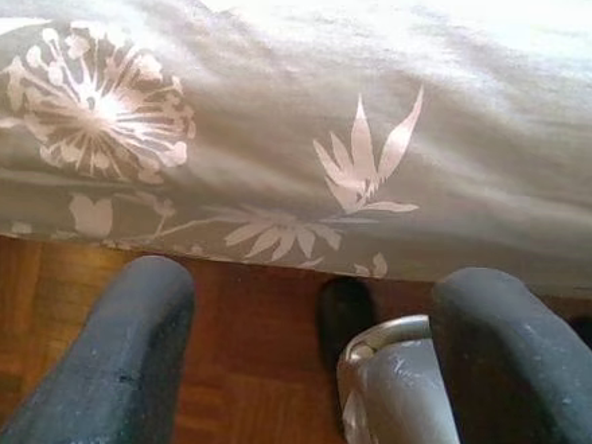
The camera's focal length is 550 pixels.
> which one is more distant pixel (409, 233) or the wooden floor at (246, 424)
the wooden floor at (246, 424)
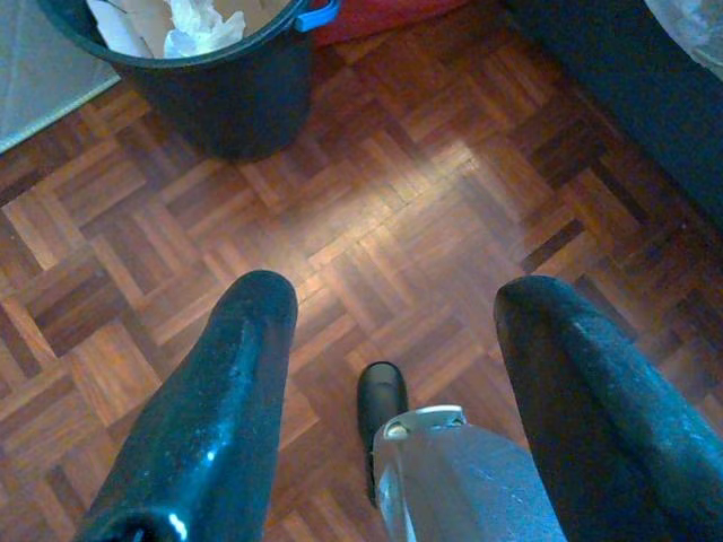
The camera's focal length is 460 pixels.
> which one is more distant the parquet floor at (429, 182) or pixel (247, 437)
the parquet floor at (429, 182)
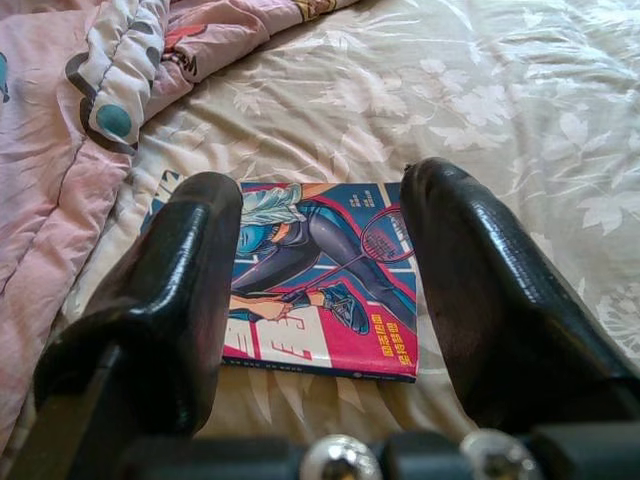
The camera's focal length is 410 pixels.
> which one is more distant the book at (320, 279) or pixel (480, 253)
the book at (320, 279)
